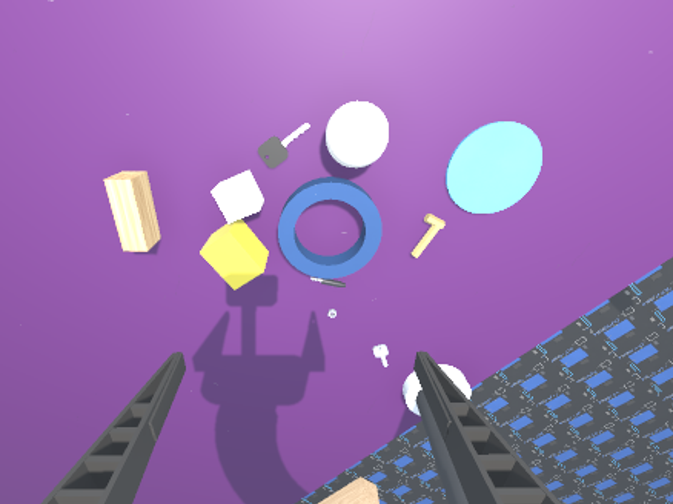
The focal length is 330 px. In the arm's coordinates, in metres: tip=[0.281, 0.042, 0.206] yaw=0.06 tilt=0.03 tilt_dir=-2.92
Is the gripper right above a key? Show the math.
Key: at (278, 148)
Going straight down, the gripper lands at: (306, 193)
Offset right in the picture ≈ -0.029 m
Offset up in the picture ≈ 0.040 m
Picture right, in the arm's axes = (cos(yaw), sin(yaw)) = (cos(0.06), sin(0.06)) = (0.998, 0.060)
Picture up, in the arm's axes = (-sin(yaw), cos(yaw)) = (-0.060, 0.998)
Move = offset right × picture right + offset up × picture up = -0.029 × (0.998, 0.060) + 0.040 × (-0.060, 0.998) = (-0.031, 0.038) m
Target = tip + move = (0.281, 0.042) + (-0.031, 0.038) = (0.250, 0.080) m
Distance to move = √((-0.031)² + 0.038²) = 0.049 m
Lined up (within 0.02 m)? 0.049 ≥ 0.02, so no
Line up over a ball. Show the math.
Ball: at (357, 134)
Going straight down, the gripper lands at: (306, 193)
Offset right in the picture ≈ 0.042 m
Offset up in the picture ≈ 0.060 m
Picture right, in the arm's axes = (cos(yaw), sin(yaw)) = (cos(0.06), sin(0.06)) = (0.998, 0.060)
Picture up, in the arm's axes = (-sin(yaw), cos(yaw)) = (-0.060, 0.998)
Move = offset right × picture right + offset up × picture up = 0.042 × (0.998, 0.060) + 0.060 × (-0.060, 0.998) = (0.038, 0.062) m
Target = tip + move = (0.281, 0.042) + (0.038, 0.062) = (0.319, 0.104) m
Distance to move = √(0.038² + 0.062²) = 0.073 m
Lined up already (within 0.02 m)? 0.073 ≥ 0.02, so no
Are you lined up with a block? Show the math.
Block: at (235, 254)
Going straight down, the gripper lands at: (306, 193)
Offset right in the picture ≈ -0.070 m
Offset up in the picture ≈ -0.056 m
Picture right, in the arm's axes = (cos(yaw), sin(yaw)) = (cos(0.06), sin(0.06)) = (0.998, 0.060)
Picture up, in the arm's axes = (-sin(yaw), cos(yaw)) = (-0.060, 0.998)
Move = offset right × picture right + offset up × picture up = -0.070 × (0.998, 0.060) + (-0.056) × (-0.060, 0.998) = (-0.067, -0.060) m
Target = tip + move = (0.281, 0.042) + (-0.067, -0.060) = (0.214, -0.018) m
Distance to move = √((-0.067)² + (-0.060)²) = 0.090 m
Lined up (within 0.02 m)? 0.090 ≥ 0.02, so no
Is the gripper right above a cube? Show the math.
Cube: at (238, 195)
Going straight down, the gripper lands at: (306, 193)
Offset right in the picture ≈ -0.066 m
Offset up in the picture ≈ 0.001 m
Picture right, in the arm's axes = (cos(yaw), sin(yaw)) = (cos(0.06), sin(0.06)) = (0.998, 0.060)
Picture up, in the arm's axes = (-sin(yaw), cos(yaw)) = (-0.060, 0.998)
Move = offset right × picture right + offset up × picture up = -0.066 × (0.998, 0.060) + 0.001 × (-0.060, 0.998) = (-0.066, -0.003) m
Target = tip + move = (0.281, 0.042) + (-0.066, -0.003) = (0.215, 0.039) m
Distance to move = √((-0.066)² + (-0.003)²) = 0.066 m
Lined up (within 0.02 m)? 0.066 ≥ 0.02, so no
